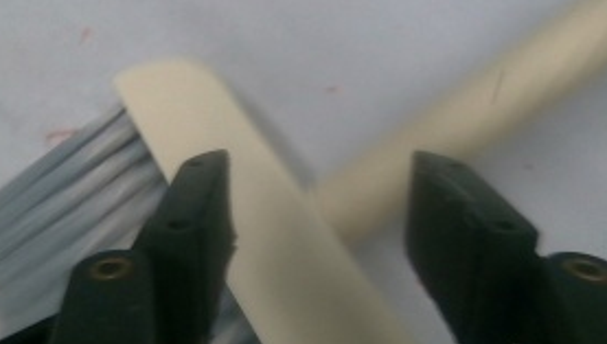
depth from camera for the surface at <292, 25>
A) 7.4 inches
B) 4.5 inches
A
What's the depth to the surface at <454, 51>?
A) 3.4 inches
B) 7.2 inches
C) 1.6 inches
B
If I'm looking through this camera, how far away is the surface at <294, 9>?
A) 7.5 inches
B) 4.2 inches
A
How much extra distance from the camera does the surface at <548, 73> have compared with the surface at <454, 202>?
A) 10.3 inches
B) 5.8 inches
C) 3.3 inches
D) 1.9 inches
C
For this image, determine the depth of the surface at <465, 1>.
A) 4.8 inches
B) 11.7 inches
C) 7.5 inches
D) 3.1 inches
C
Say how far the surface at <465, 1> is from the surface at <454, 202>.
A) 5.3 inches
B) 2.5 inches
A
What depth would a depth sensor at the camera report for the surface at <112, 75>?
A) 3.8 inches
B) 7.1 inches
B
